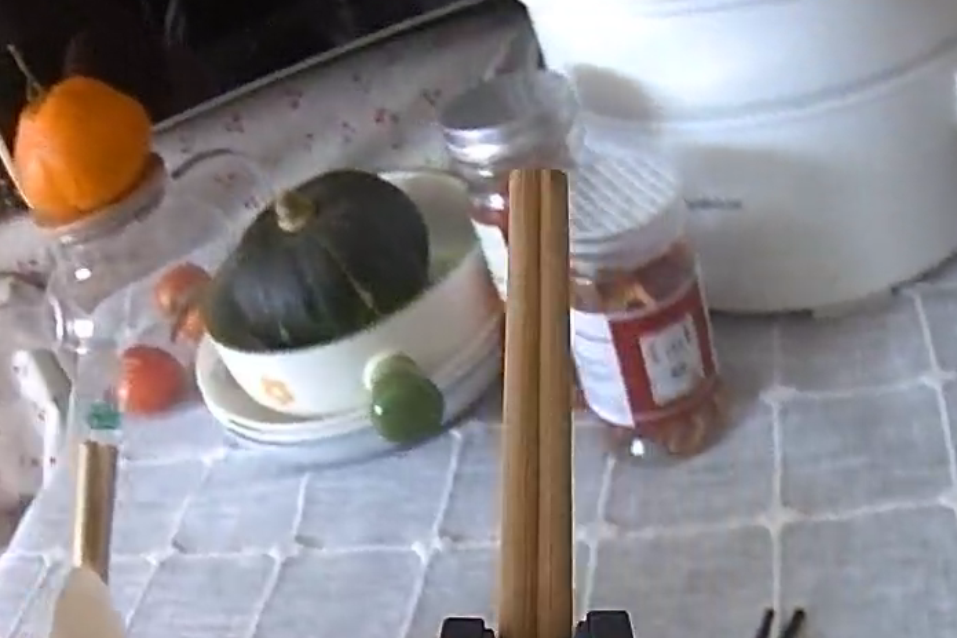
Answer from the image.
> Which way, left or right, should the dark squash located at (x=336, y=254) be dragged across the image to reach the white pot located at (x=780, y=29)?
right
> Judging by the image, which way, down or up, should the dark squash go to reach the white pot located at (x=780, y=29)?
up
